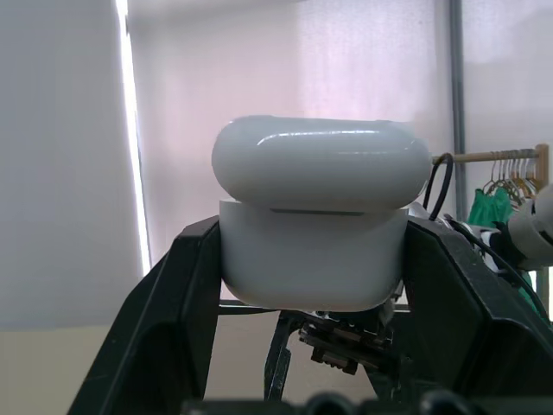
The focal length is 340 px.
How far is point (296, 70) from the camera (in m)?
0.982
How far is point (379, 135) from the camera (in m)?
0.074
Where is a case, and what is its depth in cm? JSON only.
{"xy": [315, 225], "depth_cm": 8.5}
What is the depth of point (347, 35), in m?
0.972
